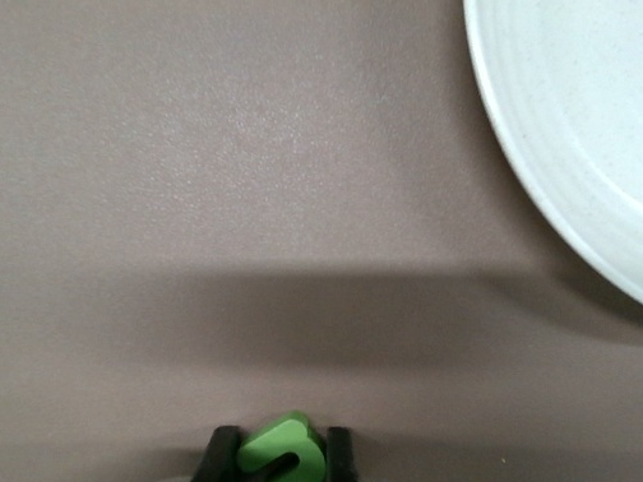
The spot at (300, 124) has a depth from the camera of 15.0 centimetres.
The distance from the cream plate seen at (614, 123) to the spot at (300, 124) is 9.1 centimetres.
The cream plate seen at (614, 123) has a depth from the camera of 14.6 centimetres.
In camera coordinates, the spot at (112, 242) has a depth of 15.0 centimetres.
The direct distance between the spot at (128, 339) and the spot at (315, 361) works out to 5.9 centimetres.
